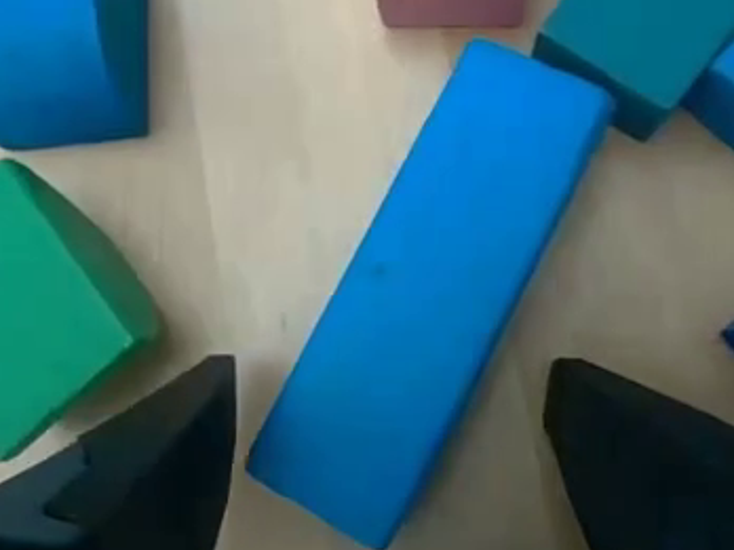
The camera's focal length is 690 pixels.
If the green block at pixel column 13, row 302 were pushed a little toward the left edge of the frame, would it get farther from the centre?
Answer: Yes.
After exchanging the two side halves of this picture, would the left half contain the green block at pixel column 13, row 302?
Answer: No.
